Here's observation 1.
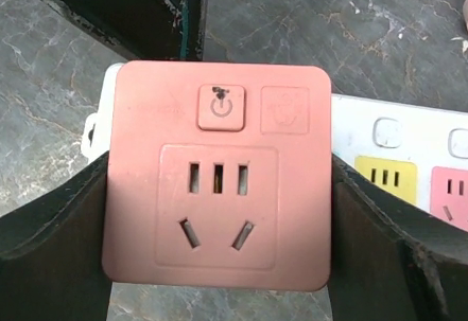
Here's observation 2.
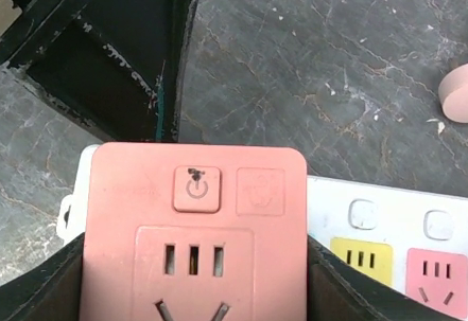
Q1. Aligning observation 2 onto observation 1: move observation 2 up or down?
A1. Up

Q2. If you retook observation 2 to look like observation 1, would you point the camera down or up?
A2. Down

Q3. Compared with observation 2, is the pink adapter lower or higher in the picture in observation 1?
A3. Higher

